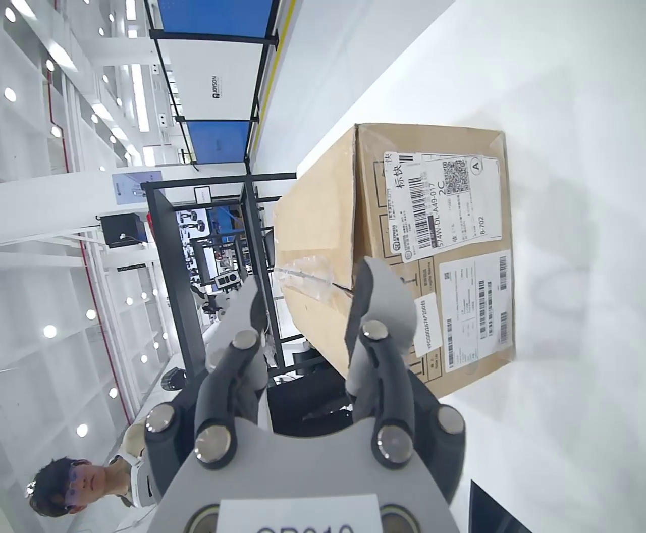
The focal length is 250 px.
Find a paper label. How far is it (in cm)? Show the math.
Pixel: (427, 339)
Opposite edges: (427, 295), (427, 352)
Size in pixels = 352 - 295 = 57 px
Physical size ≈ 5.0 cm
Depth = focal length × physical size / size in pixels = 250 × 5.0 / 57 = 21.9 cm
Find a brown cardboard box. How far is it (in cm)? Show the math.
Pixel: (330, 221)
Opposite edges: (324, 154), (439, 271)
Size in pixels = √((439 - 324)² + (271 - 154)²) = 164 px
Physical size ≈ 14.4 cm
Depth = focal length × physical size / size in pixels = 250 × 14.4 / 164 = 22.0 cm
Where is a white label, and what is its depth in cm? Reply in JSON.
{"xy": [476, 285], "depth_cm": 22.0}
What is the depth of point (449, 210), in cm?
20.2
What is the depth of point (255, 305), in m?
0.108
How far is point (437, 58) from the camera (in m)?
0.265
